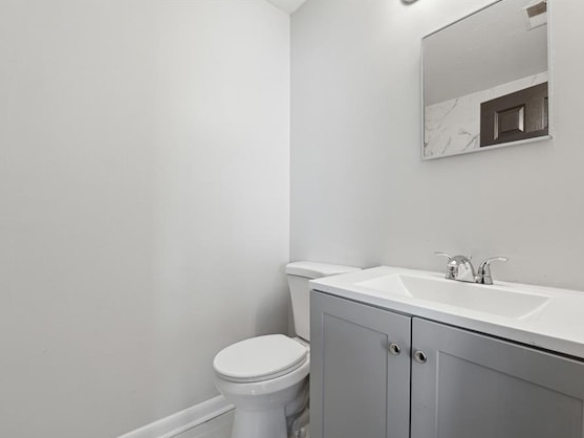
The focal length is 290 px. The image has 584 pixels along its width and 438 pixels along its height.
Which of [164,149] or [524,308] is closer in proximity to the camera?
[524,308]

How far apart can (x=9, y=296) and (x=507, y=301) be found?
5.53 feet

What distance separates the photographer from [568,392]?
1.69 feet

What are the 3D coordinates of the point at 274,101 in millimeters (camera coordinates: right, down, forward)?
(-107, -730, 1822)

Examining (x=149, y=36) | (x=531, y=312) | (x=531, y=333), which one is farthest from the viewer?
(x=149, y=36)

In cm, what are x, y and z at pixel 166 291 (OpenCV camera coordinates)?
(-60, 35, 142)

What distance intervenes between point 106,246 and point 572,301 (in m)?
1.63

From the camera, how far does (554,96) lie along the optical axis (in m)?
0.88

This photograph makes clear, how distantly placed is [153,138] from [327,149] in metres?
0.88

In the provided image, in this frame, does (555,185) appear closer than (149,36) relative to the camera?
Yes

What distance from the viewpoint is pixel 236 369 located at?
115 cm

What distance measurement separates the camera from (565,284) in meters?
0.87

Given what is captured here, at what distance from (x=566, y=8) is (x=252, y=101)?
4.50ft

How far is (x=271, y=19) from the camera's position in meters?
1.81

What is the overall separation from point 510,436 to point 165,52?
71.5 inches

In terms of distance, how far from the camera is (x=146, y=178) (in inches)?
53.7

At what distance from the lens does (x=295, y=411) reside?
1329 mm

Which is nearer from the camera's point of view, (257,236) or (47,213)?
(47,213)

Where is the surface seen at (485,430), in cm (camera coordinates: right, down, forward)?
(42, 46, 61)

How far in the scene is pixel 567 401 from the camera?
20.3 inches

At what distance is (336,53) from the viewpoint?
1.60m

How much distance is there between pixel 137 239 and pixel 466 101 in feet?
4.86

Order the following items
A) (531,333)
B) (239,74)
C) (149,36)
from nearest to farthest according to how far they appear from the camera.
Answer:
(531,333) < (149,36) < (239,74)
